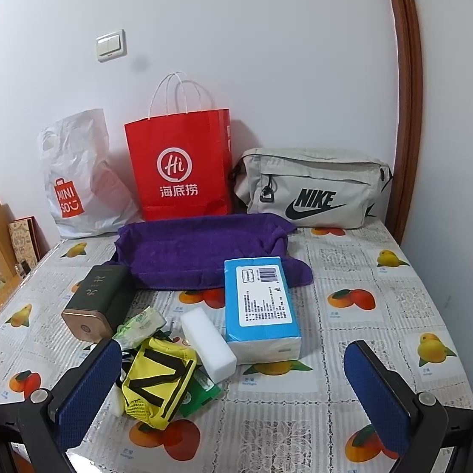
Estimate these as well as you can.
Q1. Does the blue tissue pack surpass 4cm in width?
(a) Yes
(b) No
A1. (a) Yes

Q2. To grasp the white foam block seen at 219,361, what opening width is needed?
(a) 4.6cm
(b) 3.2cm
(c) 6.5cm
A2. (b) 3.2cm

Q3. Need the farther of the blue tissue pack and the white foam block seen at 219,361 from the camera.
(a) the white foam block
(b) the blue tissue pack
A3. (b) the blue tissue pack

